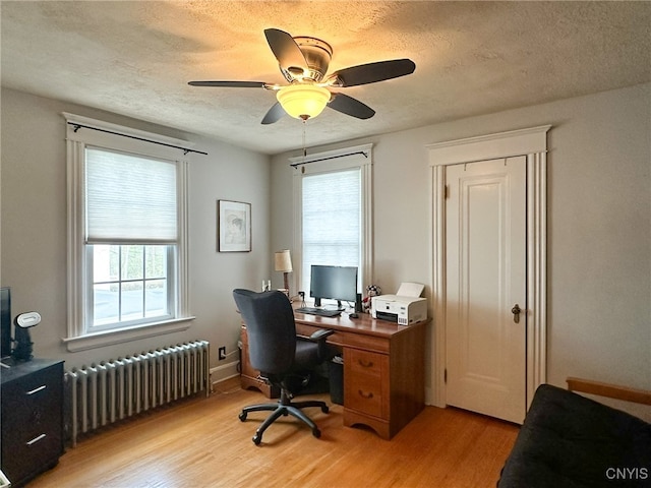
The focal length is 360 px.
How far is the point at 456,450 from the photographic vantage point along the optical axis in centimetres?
252

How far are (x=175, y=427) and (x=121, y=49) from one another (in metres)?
2.61

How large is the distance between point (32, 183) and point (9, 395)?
139 centimetres

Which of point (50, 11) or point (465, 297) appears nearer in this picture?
point (50, 11)

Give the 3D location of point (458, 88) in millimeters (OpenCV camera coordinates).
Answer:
(893, -1044, 2455)

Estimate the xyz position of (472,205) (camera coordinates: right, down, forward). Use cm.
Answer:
(122, -32, 302)

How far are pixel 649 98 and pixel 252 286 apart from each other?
12.2ft

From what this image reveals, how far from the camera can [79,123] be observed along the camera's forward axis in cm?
274

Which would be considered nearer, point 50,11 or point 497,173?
point 50,11

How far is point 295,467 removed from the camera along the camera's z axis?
7.59 ft

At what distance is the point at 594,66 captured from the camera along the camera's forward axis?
83.8 inches

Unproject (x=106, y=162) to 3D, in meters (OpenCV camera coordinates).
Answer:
(-1.75, -0.65, 2.92)

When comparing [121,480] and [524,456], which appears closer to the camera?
[524,456]

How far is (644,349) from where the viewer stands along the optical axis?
2365 mm

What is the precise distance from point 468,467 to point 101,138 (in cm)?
353

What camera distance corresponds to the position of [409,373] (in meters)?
2.94

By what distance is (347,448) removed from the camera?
8.31 feet

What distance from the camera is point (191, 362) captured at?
3.27 meters

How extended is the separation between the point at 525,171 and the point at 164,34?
101 inches

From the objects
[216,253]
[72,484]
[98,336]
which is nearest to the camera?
[72,484]

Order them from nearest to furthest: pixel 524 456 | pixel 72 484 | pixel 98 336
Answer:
pixel 524 456
pixel 72 484
pixel 98 336

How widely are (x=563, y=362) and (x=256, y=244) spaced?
3091mm

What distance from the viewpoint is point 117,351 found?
298 cm
